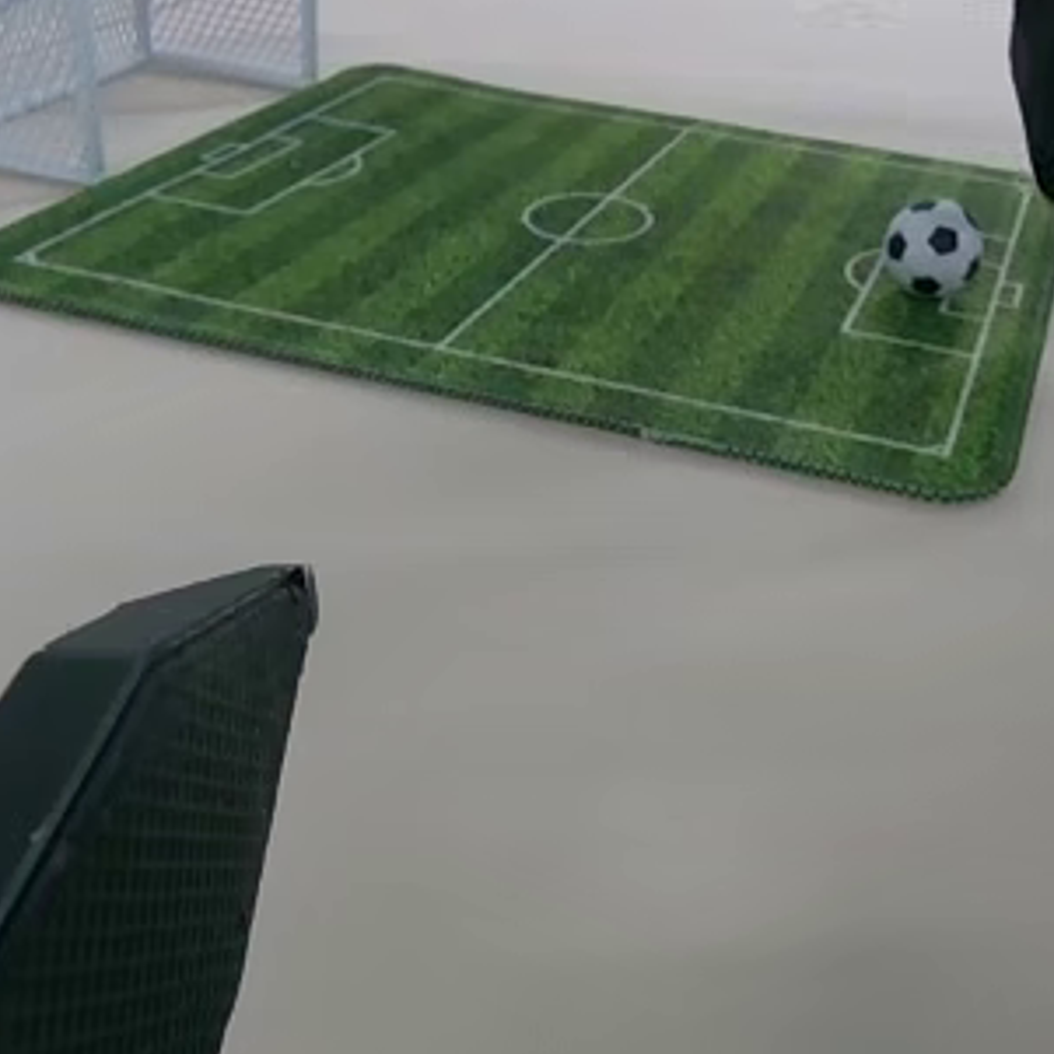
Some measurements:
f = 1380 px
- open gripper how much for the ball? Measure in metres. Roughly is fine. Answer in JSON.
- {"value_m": 0.02}
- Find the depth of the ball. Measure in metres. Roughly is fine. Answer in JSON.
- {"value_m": 0.30}
